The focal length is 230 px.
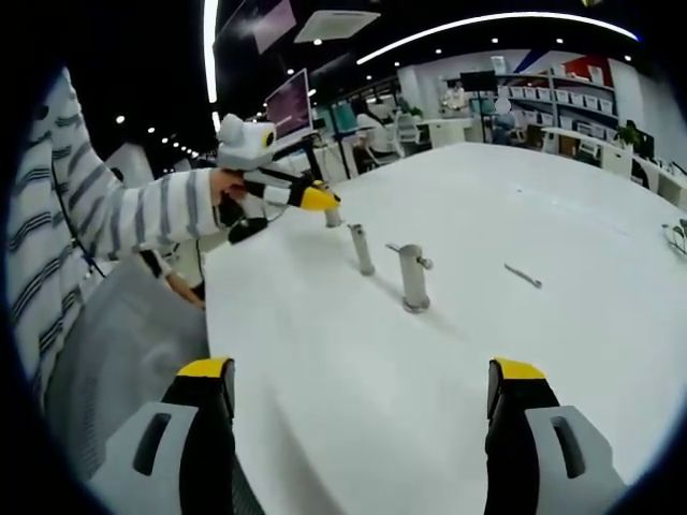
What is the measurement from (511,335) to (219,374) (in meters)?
0.208

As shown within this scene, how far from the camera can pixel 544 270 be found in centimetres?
19.3

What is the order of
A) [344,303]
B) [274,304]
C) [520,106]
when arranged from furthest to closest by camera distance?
1. [520,106]
2. [274,304]
3. [344,303]

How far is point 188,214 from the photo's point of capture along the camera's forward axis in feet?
0.851

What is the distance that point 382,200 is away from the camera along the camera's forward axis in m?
0.468

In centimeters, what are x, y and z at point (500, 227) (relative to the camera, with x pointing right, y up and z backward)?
(21.5, 5.0, -28.2)

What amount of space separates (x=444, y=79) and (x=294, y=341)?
19.610 ft

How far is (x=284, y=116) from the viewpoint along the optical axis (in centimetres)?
70.4

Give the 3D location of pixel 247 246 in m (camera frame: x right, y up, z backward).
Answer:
(-0.232, 0.035, -0.458)

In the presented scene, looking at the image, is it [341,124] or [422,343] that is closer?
[422,343]

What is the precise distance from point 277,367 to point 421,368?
0.130m

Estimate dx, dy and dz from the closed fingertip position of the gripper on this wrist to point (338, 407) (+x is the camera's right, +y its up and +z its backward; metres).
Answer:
(-0.016, -0.049, -0.023)

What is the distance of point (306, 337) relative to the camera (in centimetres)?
21.6

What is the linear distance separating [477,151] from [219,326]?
0.947 meters

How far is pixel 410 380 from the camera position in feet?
0.504

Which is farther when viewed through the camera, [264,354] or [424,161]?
[424,161]

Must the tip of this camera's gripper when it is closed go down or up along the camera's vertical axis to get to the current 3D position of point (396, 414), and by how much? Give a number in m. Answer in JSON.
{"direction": "down", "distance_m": 0.046}

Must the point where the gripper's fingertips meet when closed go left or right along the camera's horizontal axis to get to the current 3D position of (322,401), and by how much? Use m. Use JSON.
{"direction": "left", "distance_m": 0.029}

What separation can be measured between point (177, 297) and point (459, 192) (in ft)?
1.787

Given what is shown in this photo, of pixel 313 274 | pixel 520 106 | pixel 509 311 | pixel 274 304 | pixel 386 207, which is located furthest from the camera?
pixel 520 106

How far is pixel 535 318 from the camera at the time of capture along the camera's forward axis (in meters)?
0.155

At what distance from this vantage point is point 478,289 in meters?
0.208

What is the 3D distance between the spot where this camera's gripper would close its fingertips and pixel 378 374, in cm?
5.1

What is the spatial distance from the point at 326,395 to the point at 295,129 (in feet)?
2.643

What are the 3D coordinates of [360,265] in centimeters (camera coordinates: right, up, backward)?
(0.7, -0.4, -27.0)

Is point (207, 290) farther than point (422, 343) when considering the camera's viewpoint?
Yes

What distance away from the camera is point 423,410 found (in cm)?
13.0
